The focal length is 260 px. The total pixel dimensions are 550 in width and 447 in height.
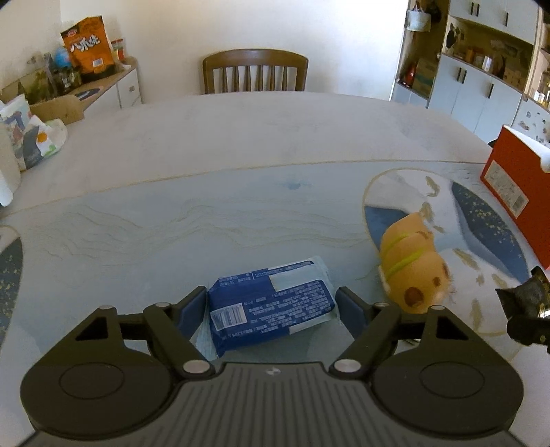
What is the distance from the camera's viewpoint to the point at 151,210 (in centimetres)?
23.8

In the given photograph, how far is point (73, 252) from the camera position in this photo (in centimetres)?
19.4

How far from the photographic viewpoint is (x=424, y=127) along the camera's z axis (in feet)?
1.53

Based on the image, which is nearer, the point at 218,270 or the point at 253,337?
the point at 253,337

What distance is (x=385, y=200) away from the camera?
26.7 centimetres

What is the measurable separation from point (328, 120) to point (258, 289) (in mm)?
367

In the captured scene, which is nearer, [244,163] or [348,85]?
[244,163]

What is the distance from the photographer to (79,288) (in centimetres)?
16.9

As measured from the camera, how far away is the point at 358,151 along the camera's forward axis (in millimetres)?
341

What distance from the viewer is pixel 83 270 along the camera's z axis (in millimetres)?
182

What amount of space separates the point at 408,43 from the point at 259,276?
3.36m

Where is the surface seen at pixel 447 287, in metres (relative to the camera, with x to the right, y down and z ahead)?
(0.116, 0.038, 0.140)

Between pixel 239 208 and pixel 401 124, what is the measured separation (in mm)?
404

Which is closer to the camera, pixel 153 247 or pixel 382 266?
pixel 382 266

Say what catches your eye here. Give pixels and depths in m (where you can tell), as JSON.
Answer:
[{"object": "cardboard box", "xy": [61, 110]}, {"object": "wooden chair", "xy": [255, 58], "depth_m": 0.921}, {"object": "table", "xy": [240, 144], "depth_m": 0.332}, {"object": "yellow plush toy", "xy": [413, 271], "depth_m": 0.148}]

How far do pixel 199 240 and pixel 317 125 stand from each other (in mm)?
287

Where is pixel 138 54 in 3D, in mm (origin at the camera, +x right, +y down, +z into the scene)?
(-573, -747, 801)

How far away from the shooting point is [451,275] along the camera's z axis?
0.20 metres
